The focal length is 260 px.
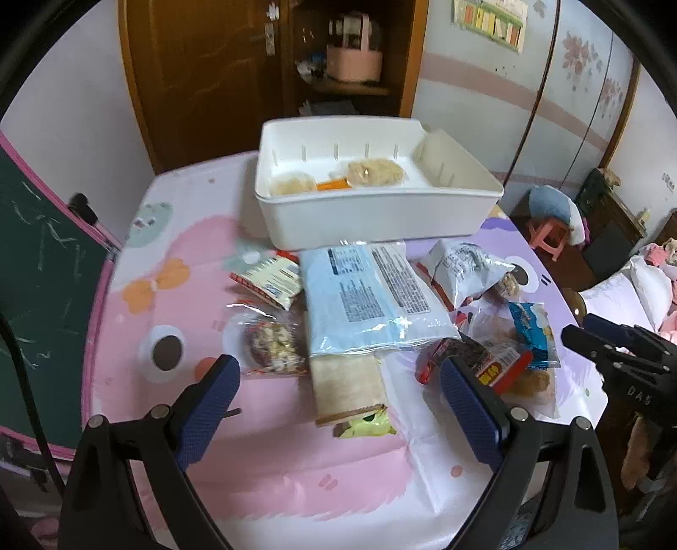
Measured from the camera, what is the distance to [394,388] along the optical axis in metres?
0.222

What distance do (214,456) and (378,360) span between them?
0.177 metres

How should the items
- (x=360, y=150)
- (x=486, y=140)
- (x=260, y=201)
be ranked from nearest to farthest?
(x=260, y=201) → (x=360, y=150) → (x=486, y=140)

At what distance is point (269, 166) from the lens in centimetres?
35.2

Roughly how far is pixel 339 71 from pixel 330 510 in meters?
1.172

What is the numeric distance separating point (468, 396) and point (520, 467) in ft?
0.131

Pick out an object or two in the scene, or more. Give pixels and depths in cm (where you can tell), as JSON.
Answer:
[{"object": "silver-white bag", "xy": [465, 270], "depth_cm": 23.8}, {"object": "large light-blue pack", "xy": [372, 300], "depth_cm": 22.4}, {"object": "green chalkboard", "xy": [38, 275]}, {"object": "white bin", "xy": [381, 215], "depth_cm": 28.0}, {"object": "beige cracker pack", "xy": [347, 389], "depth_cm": 19.3}]

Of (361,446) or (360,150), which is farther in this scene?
(360,150)

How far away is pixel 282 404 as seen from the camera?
0.690 feet

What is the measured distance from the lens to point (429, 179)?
429mm

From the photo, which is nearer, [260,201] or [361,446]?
[361,446]

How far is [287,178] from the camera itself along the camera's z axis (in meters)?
0.347

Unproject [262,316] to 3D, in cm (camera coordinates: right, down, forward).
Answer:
(-7.6, 3.0, 26.0)

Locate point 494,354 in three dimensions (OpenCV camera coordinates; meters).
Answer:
(0.131, 0.056, 0.183)

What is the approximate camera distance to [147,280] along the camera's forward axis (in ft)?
0.924

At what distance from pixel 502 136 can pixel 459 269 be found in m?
1.211

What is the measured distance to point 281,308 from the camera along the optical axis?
0.778 ft

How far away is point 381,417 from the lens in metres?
0.195
